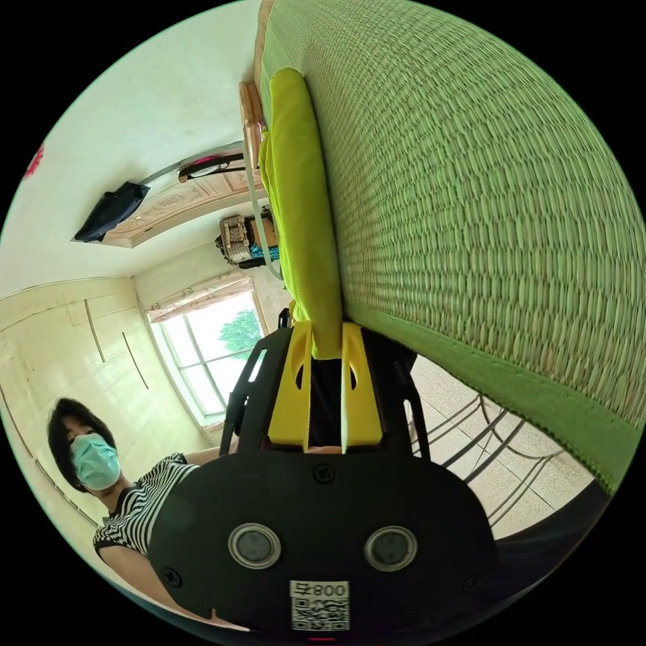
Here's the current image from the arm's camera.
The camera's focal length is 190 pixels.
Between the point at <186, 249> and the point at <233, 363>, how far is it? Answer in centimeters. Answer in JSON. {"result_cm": 265.7}
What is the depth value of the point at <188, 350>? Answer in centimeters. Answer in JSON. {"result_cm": 363.3}
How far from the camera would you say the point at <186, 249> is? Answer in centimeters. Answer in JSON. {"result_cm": 285.6}
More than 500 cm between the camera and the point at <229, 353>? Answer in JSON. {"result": false}
